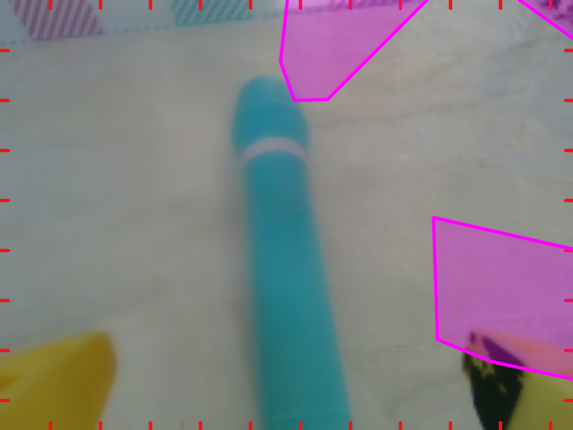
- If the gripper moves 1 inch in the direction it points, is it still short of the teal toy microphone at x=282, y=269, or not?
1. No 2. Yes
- 2
